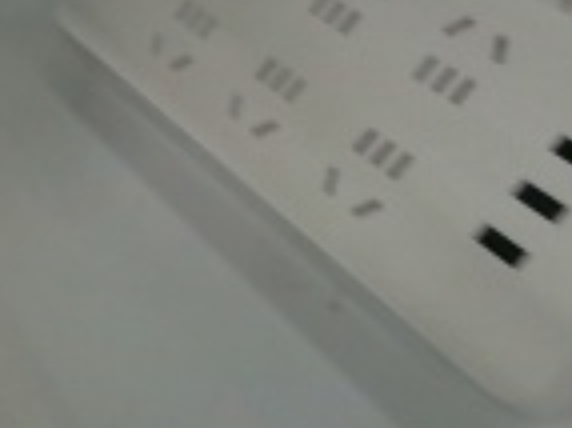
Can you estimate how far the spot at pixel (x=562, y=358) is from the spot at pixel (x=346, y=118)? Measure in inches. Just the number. 3.3
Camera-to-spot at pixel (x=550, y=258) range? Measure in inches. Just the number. 8.5
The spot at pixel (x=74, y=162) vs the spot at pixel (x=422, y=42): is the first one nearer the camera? No.
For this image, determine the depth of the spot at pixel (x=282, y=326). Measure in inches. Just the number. 10.7
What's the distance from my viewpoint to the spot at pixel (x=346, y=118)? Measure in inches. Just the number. 9.9
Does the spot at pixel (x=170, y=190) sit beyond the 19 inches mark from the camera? No.
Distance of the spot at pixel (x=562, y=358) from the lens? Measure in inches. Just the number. 8.3
